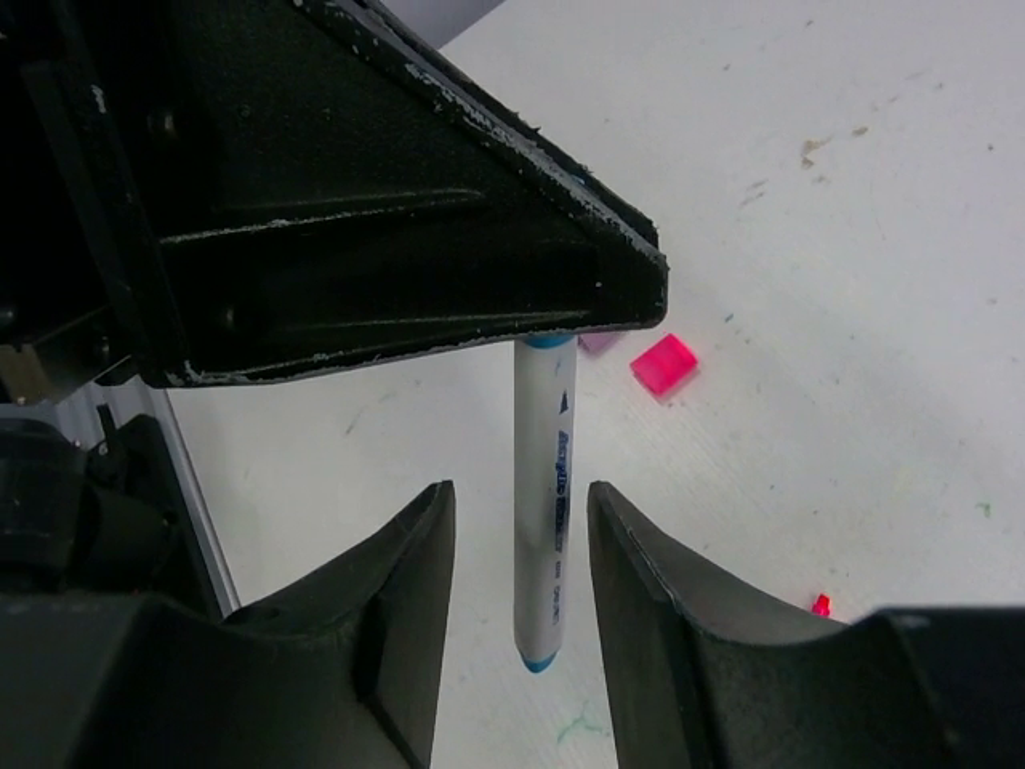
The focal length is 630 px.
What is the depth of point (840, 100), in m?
0.403
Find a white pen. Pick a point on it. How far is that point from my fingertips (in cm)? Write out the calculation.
Where the fingertips would meet: pixel (519, 470), depth ~ 14.9 cm
White pen: pixel (546, 359), depth ~ 11.1 cm
Forward = object depth - fingertip depth = 11.1 - 14.9 = -3.8 cm
Right of the fingertips ~ 0.5 cm
Down from the fingertips ~ -2.4 cm
Distance = sqrt(forward**2 + right**2 + down**2) = sqrt((-3.8)**2 + 0.5**2 + (-2.4)**2) = 4.5 cm
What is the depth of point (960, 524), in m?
0.299
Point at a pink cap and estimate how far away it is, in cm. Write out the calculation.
Position in the image: (663, 367)
Edges: (642, 384), (684, 347)
Span in pixels = sqrt((684 - 642)**2 + (384 - 347)**2) = 56 px
True span ~ 3.2 cm
Distance from the camera = focal length * true span / span in pixels = 630 * 3.2 / 56 = 36.0 cm
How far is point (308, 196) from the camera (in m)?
0.091
